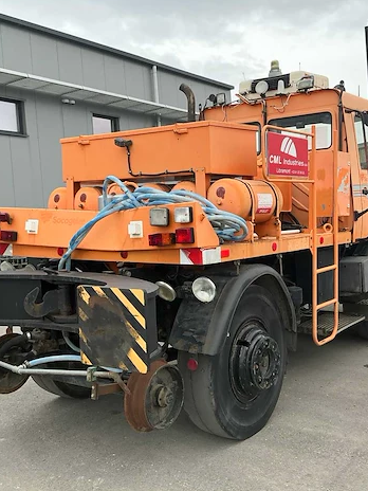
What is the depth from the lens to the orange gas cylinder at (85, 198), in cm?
415.2
